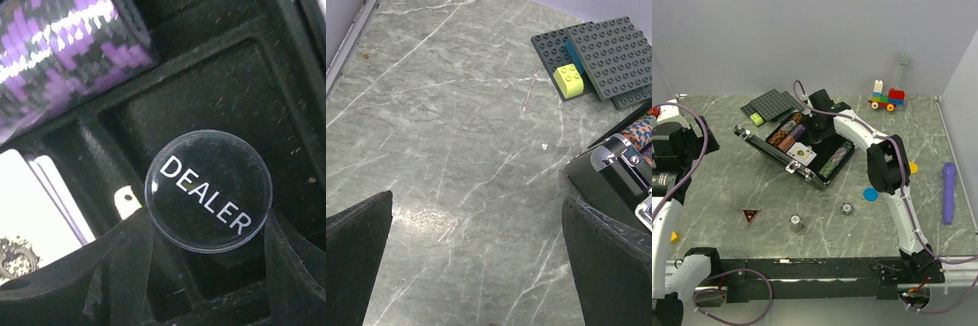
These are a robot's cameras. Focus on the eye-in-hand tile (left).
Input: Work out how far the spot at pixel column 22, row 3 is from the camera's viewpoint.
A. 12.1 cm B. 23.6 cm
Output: A
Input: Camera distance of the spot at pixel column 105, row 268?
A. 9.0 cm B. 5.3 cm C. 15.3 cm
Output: A
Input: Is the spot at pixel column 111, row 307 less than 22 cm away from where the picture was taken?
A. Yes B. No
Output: A
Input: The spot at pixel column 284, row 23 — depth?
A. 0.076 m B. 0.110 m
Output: B
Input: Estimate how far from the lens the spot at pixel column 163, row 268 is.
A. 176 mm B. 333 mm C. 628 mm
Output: A
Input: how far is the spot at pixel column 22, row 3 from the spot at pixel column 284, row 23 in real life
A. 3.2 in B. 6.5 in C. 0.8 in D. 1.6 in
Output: A
